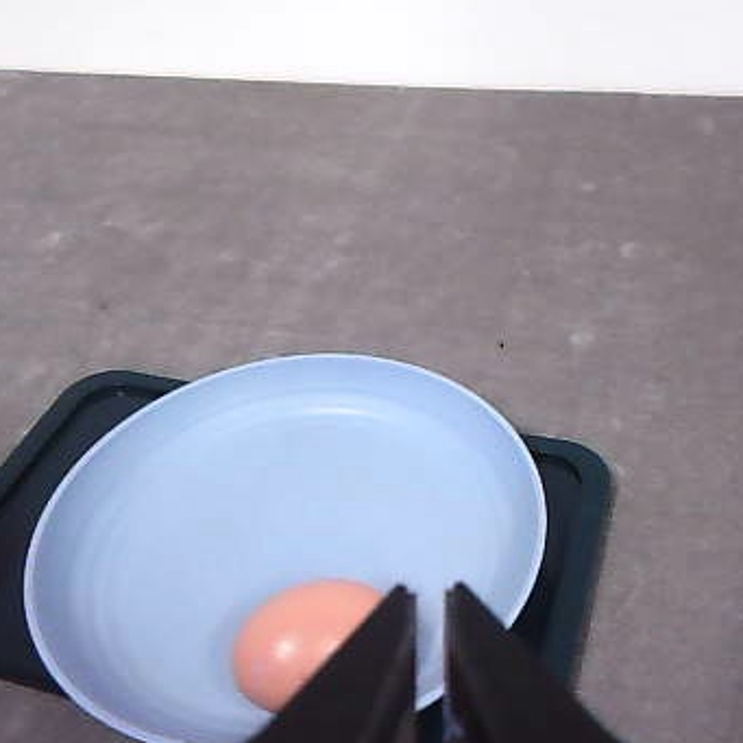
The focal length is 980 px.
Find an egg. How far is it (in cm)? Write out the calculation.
Pixel: (288, 639)
Opposite edges: (240, 689), (343, 580)
Apparent span = sqrt((343 - 240)**2 + (689 - 580)**2) = 150 px
Physical span ~ 4.9 cm
Depth = focal length * physical span / apparent span = 980 * 4.9 / 150 = 32.0 cm
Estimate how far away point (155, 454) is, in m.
0.43
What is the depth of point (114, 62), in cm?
80.0
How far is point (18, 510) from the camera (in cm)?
43.7
